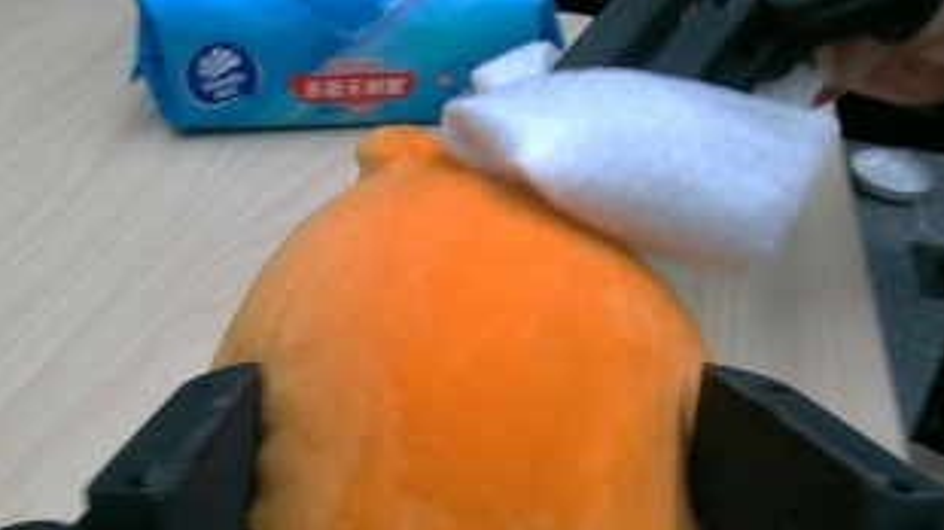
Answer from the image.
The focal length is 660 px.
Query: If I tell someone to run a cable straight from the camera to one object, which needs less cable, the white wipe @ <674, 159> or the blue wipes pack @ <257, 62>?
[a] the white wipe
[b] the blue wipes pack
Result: a
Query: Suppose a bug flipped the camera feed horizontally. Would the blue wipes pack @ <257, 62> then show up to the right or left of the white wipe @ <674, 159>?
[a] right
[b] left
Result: a
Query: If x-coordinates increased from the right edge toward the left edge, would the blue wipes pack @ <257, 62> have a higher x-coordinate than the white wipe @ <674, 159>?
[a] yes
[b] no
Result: a
